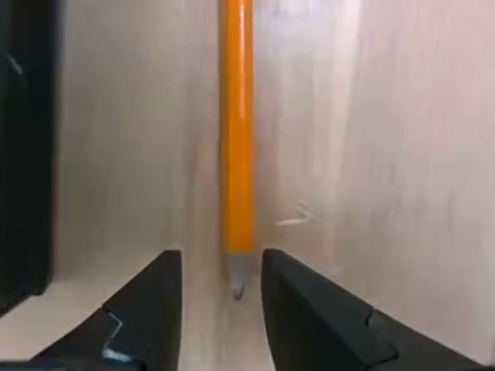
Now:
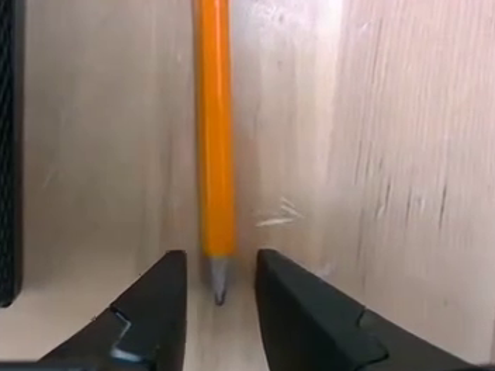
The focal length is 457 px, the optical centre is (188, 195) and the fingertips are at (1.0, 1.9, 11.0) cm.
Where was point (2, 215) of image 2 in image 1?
[39, 210]
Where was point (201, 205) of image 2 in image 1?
[223, 205]
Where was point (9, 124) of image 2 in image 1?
[47, 125]
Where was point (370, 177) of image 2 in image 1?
[382, 181]
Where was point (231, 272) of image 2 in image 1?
[247, 269]
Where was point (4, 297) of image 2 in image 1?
[38, 286]
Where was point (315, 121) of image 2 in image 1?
[331, 128]
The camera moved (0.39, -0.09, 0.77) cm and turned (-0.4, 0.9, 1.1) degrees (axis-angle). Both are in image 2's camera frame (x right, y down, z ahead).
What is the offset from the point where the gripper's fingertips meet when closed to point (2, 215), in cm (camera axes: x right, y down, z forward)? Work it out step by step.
Match in image 1: (39, 210)
Lens distortion: small
With the camera's turn undone = (39, 210) rotated by (0.4, -0.9, -1.1) degrees = (31, 210)
Parallax in x = 31 - 2 = 29 px
Pixels from centre = 31 - 188 = -157 px
Depth = (focal length * move right - pixels from centre * move ahead) / parallax = (457 * 0.39 - (-157) * 0.77) / 29 = (178.23 - (-120.89)) / 29 = 299.12 / 29 = 10.3 cm
Right of the camera = (x - centre x) * depth / focal length = (2 - 188) * 10.3 / 457 = -4.2 cm
Down from the camera = (y - centre y) * depth / focal length = (215 - 195) * 10.3 / 457 = 0.5 cm
From the fingertips = (right, down, depth) - fingertips = (-4.2, 0.5, 10.3) - (1.0, 1.9, 11.0) = (-5.2, -1.4, -0.7) cm
Between the fingers? no
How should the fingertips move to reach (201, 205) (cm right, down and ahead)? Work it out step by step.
Match in image 1: (223, 205)
Lens distortion: small
With the camera's turn undone = (223, 205) rotated by (0.4, -0.9, -1.1) degrees = (216, 201)
Parallax in x = 216 - 201 = 15 px
Pixels from centre = 216 - 188 = 28 px
Depth = (focal length * move right - pixels from centre * move ahead) / parallax = (457 * 0.39 - 28 * 0.77) / 15 = (178.23 - 21.56) / 15 = 156.67 / 15 = 10.4 cm
Right of the camera = (x - centre x) * depth / focal length = (201 - 188) * 10.4 / 457 = 0.3 cm
Down from the camera = (y - centre y) * depth / focal length = (205 - 195) * 10.4 / 457 = 0.2 cm
From the fingertips = (right, down, depth) - fingertips = (0.3, 0.2, 10.4) - (1.0, 1.9, 11.0) = (-0.7, -1.7, -0.6) cm
Between the fingers? maybe
